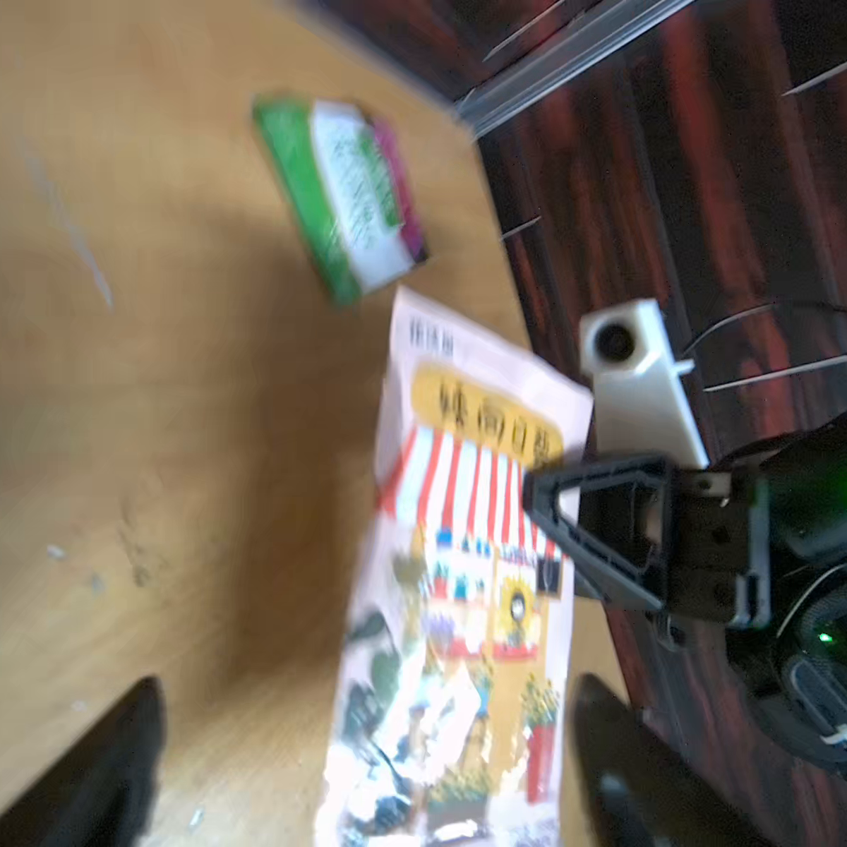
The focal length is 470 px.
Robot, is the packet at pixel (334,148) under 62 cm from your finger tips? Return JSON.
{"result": true}
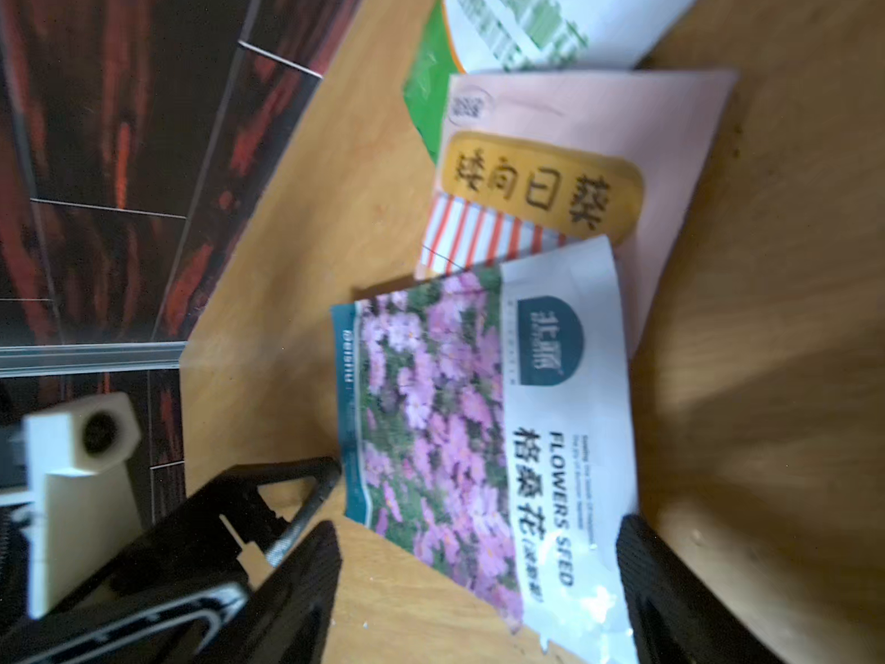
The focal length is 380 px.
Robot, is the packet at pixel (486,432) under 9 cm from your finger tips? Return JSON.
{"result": true}
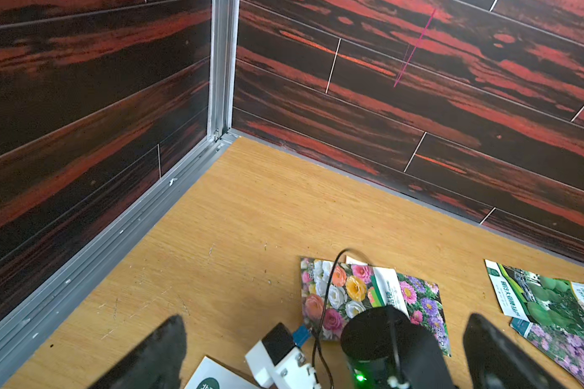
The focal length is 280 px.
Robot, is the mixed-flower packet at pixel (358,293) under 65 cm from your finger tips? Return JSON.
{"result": true}
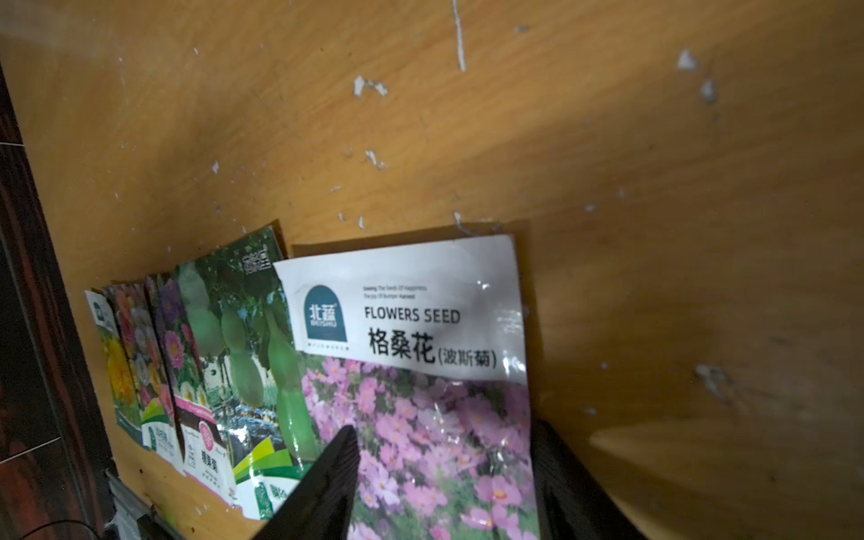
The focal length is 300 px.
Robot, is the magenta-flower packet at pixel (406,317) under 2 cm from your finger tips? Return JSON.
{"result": false}
